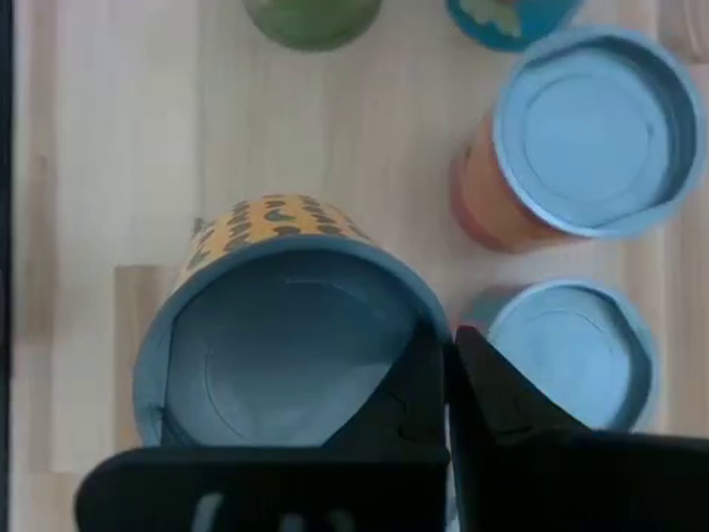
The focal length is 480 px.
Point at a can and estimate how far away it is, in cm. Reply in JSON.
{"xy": [578, 167], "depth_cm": 14.8}
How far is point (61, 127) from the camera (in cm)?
26.3
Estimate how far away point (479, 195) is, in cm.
17.7
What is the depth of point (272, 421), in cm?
11.6
